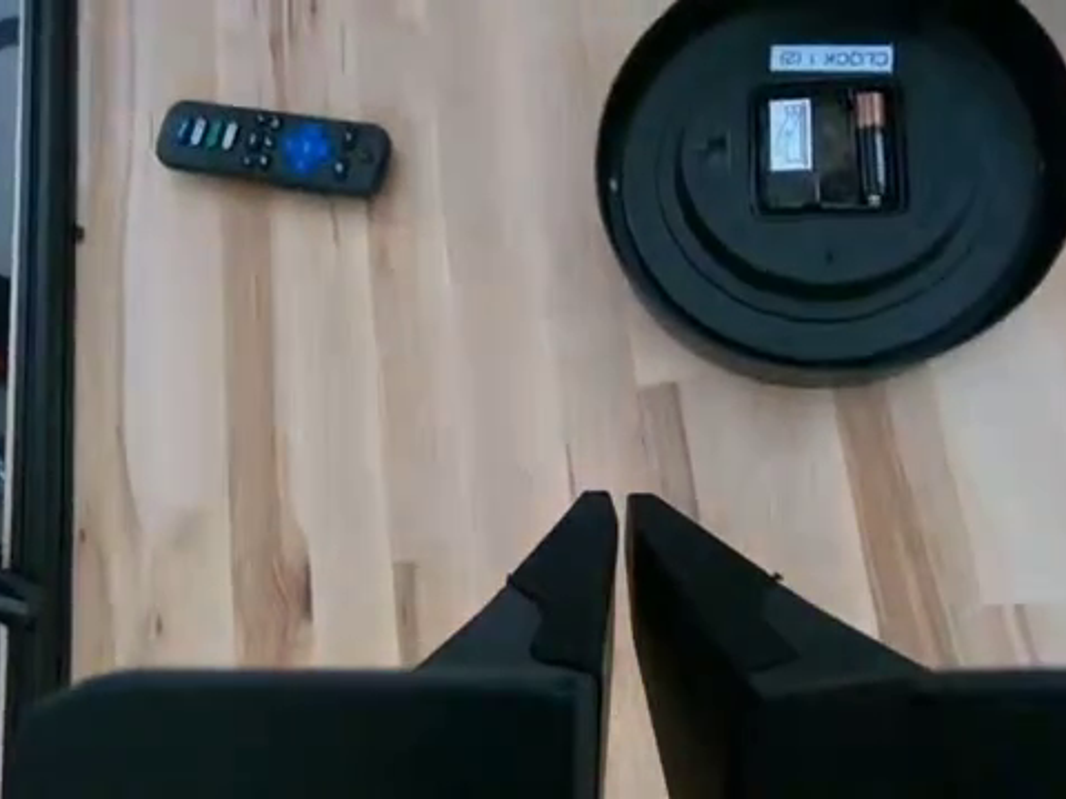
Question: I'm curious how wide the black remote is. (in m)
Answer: Approximately 0.042 metres

